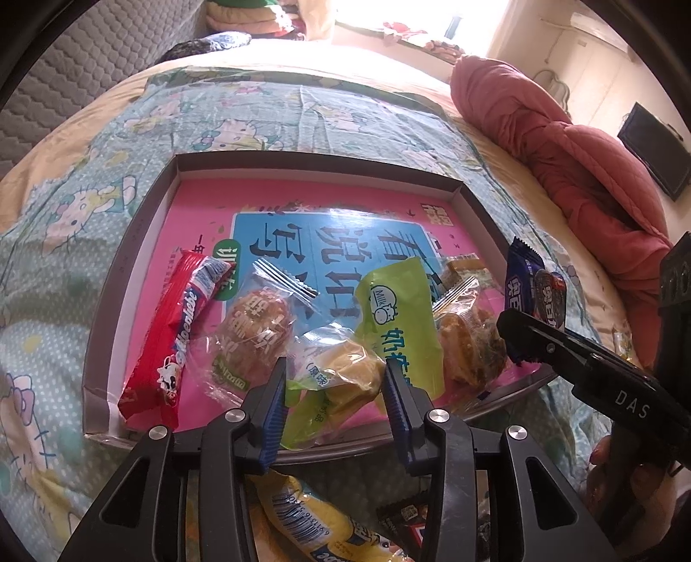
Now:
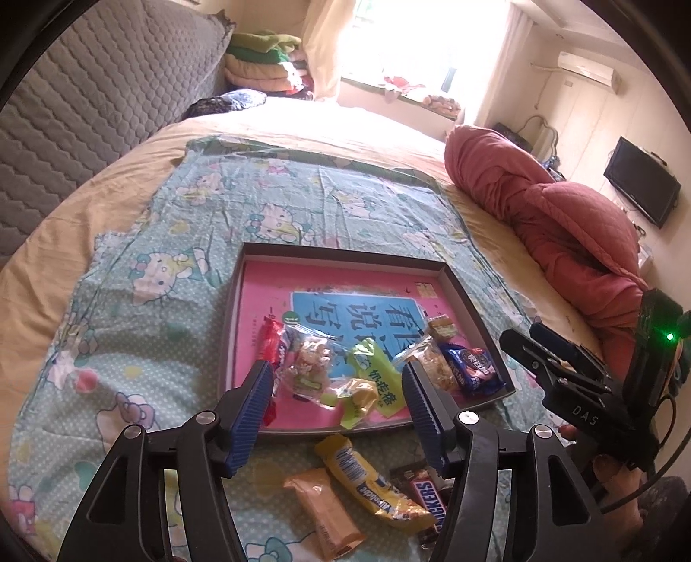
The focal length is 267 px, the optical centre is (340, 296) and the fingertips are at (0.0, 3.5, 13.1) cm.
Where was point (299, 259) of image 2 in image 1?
[253, 171]
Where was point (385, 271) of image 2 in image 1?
[378, 187]
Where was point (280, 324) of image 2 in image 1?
[200, 258]
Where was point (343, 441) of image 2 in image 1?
[281, 480]
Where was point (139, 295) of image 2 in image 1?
[49, 242]
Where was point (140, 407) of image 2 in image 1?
[22, 393]
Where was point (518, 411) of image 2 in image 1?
[564, 395]
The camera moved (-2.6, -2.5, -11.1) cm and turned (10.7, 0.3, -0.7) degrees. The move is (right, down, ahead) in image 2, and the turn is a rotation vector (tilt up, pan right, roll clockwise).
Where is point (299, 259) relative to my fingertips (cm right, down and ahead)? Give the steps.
Match in image 1: (253, 171)
Lens distortion: too large to triangulate
Estimated depth ≈ 34.1 cm
Right of the camera = (x − centre x) × depth ÷ focal length = (299 − 340) × 34.1 ÷ 267 = -5.2 cm
Down from the camera = (y − centre y) × depth ÷ focal length = (259 − 296) × 34.1 ÷ 267 = -4.7 cm
From the fingertips = (right, down, depth) − fingertips = (-5.2, -4.7, 34.1) − (0.0, 3.5, 13.1) = (-5.2, -8.2, 21.0) cm
Would the fingertips close on that exact spot? no
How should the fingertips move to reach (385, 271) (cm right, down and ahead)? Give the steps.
Match in image 1: (378, 187)
Lens distortion: too large to triangulate
Estimated depth ≈ 38.0 cm
Right of the camera = (x − centre x) × depth ÷ focal length = (385 − 340) × 38.0 ÷ 267 = 6.4 cm
Down from the camera = (y − centre y) × depth ÷ focal length = (271 − 296) × 38.0 ÷ 267 = -3.6 cm
From the fingertips = (right, down, depth) − fingertips = (6.4, -3.6, 38.0) − (0.0, 3.5, 13.1) = (6.4, -7.1, 24.9) cm
Would the fingertips close on that exact spot? no
